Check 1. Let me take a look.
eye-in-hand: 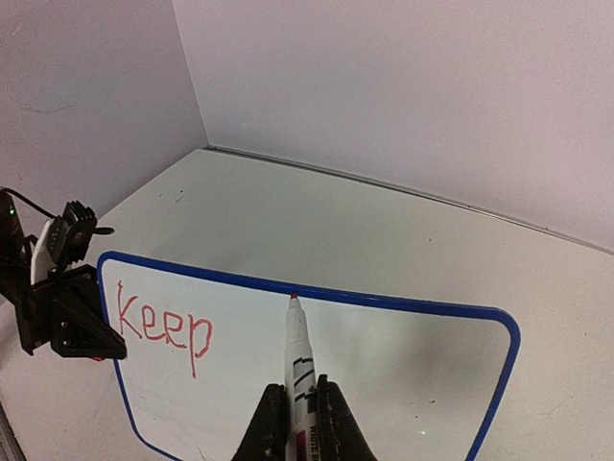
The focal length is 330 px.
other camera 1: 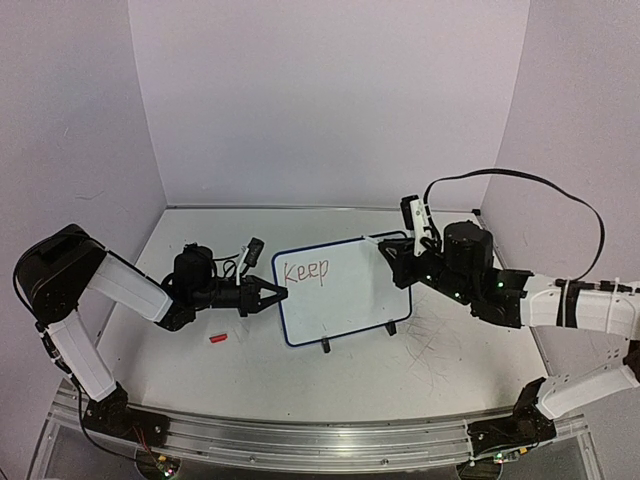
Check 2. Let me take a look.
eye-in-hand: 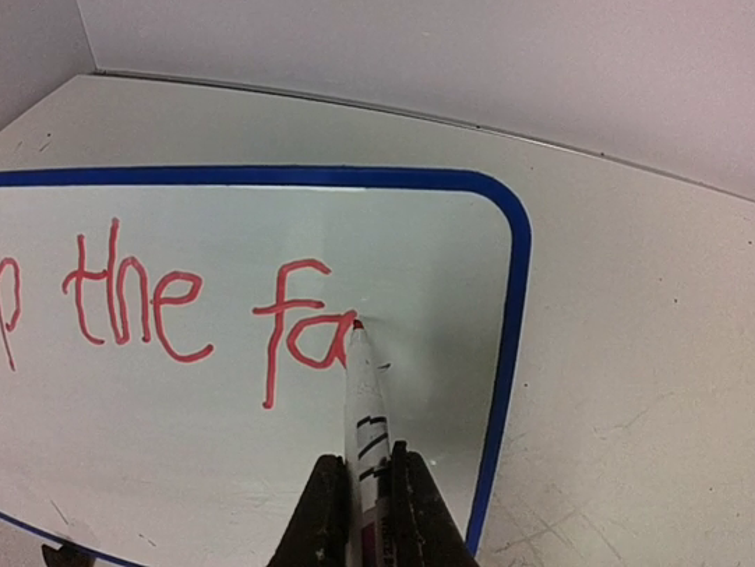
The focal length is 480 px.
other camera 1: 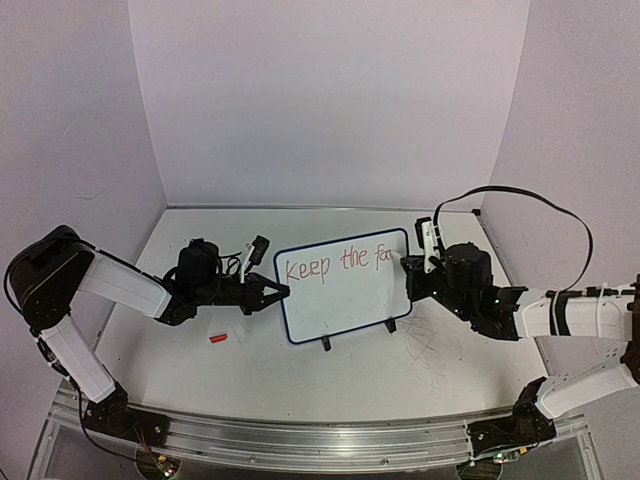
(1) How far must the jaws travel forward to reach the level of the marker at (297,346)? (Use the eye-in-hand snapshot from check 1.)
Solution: 1.8 centimetres
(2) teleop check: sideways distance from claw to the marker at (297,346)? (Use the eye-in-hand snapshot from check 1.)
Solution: left 0.3 centimetres
